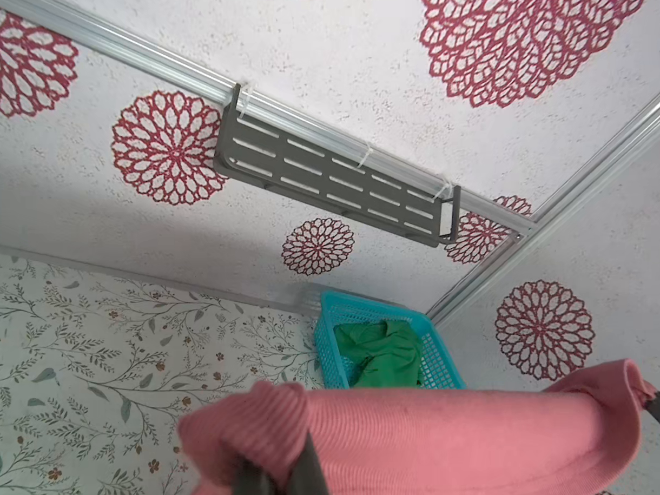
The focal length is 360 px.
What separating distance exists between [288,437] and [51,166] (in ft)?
2.194

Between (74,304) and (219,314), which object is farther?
(219,314)

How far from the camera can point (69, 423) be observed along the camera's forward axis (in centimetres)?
49.0

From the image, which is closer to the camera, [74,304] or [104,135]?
[104,135]

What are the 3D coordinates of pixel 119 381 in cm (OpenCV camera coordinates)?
(-34.7, 20.6, 56.3)

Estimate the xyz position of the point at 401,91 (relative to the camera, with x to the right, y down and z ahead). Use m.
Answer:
(0.116, -0.248, 0.627)

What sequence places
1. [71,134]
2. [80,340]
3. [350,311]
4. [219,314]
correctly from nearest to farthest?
[71,134] → [80,340] → [219,314] → [350,311]

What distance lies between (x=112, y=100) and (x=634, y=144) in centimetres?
97.5

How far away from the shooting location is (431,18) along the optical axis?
56.0cm

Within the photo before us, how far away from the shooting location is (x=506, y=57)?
63.4cm

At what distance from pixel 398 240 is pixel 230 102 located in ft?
1.674

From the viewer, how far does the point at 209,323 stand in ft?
2.410

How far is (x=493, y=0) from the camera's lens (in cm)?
56.6

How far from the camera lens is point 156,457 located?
52.7 cm

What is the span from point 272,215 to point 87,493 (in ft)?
1.668

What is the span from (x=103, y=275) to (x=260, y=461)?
0.734 m

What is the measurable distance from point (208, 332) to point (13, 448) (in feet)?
1.115

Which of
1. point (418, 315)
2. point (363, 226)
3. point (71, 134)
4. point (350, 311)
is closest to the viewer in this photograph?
point (71, 134)

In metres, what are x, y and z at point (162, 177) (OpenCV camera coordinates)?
(-0.303, -0.118, 0.617)

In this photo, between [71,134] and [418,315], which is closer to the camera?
[71,134]

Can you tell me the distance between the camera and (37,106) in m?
0.484

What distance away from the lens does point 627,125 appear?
80.3 cm

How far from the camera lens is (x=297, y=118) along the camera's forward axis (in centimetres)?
58.4
